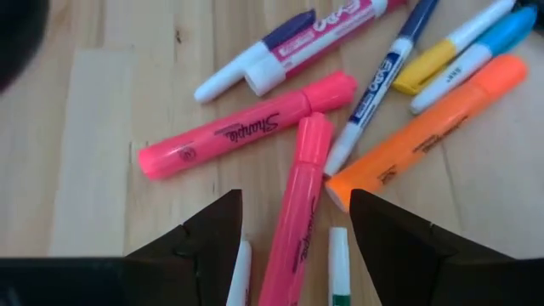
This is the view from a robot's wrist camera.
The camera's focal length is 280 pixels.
### Moving the orange marker seen at (426, 127) toward the upright pink marker seen at (297, 212): is that a move to the left or to the right in this view?
Left.

### Against the upright pink marker seen at (297, 212), is the orange marker seen at (426, 127) down or up in the picture?
Up.

